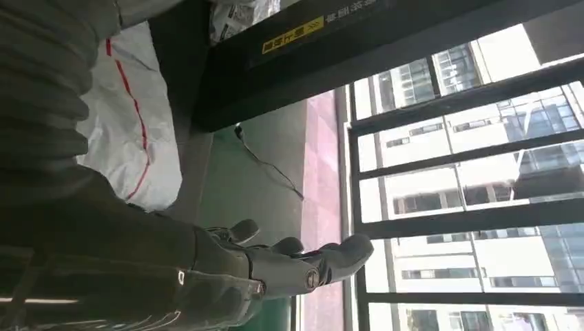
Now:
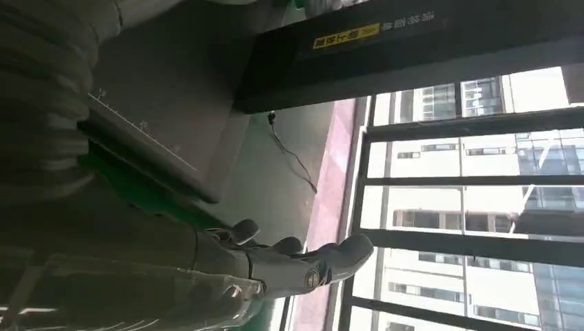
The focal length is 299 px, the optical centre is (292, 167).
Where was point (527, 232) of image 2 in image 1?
[527, 196]
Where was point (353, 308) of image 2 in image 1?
[370, 305]
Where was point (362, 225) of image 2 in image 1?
[364, 220]
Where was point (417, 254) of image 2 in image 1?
[425, 238]
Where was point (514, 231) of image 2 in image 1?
[514, 197]
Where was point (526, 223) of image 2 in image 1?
[524, 187]
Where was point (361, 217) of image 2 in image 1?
[362, 212]
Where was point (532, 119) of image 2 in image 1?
[508, 86]
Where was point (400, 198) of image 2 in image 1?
[397, 186]
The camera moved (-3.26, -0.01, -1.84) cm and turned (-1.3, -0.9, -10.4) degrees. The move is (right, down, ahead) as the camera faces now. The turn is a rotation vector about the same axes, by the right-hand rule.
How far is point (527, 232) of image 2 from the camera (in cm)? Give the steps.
Match in image 1: (527, 196)
Lens distortion: small
Corrected for the turn = (527, 196) rotated by (1.3, 0.9, 10.4) degrees = (525, 232)
Shift in x = 525 - 527 = -2 px, too small to triangulate
Depth by eye ~ 219.4 cm
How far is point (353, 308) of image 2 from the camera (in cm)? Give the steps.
Match in image 1: (370, 305)
Lens distortion: small
Corrected for the turn = (370, 305) rotated by (1.3, 0.9, 10.4) degrees = (349, 309)
Shift in x = 349 - 353 = -4 px, too small to triangulate
Depth by eye ~ 233.8 cm
